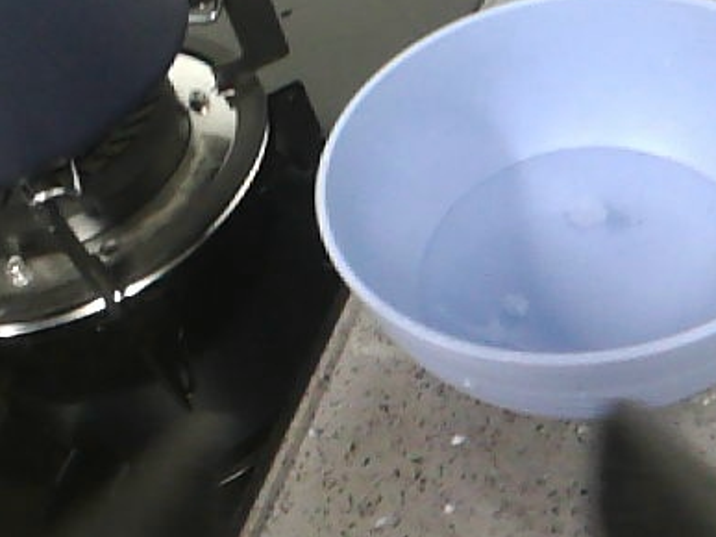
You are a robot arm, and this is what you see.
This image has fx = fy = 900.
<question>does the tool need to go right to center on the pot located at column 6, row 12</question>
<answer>No</answer>
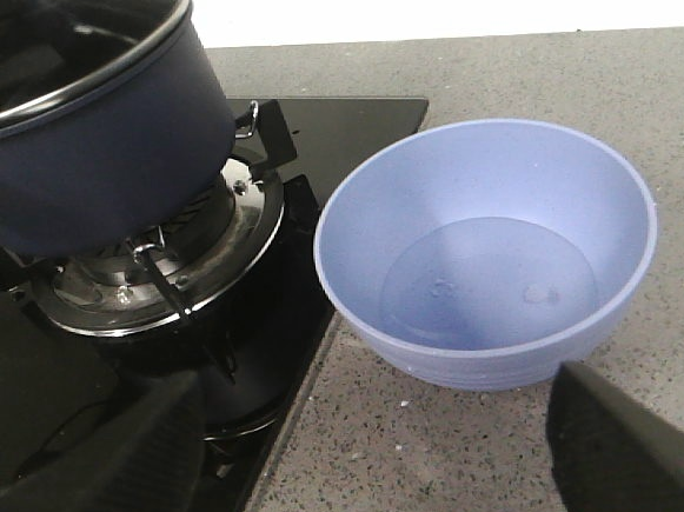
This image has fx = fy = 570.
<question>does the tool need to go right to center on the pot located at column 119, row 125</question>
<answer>No</answer>
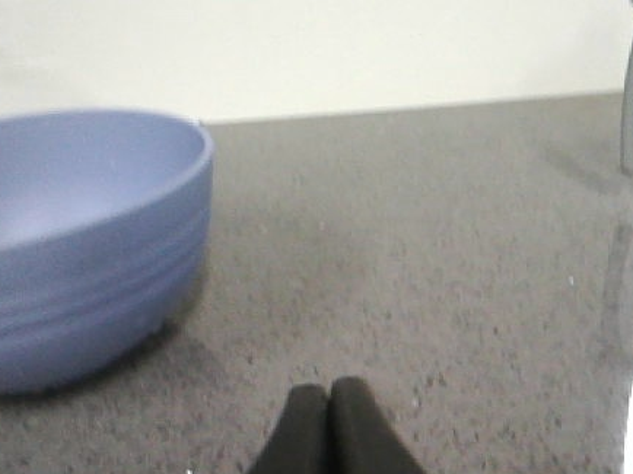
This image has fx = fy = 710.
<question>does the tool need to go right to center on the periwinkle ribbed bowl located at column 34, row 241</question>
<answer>No</answer>
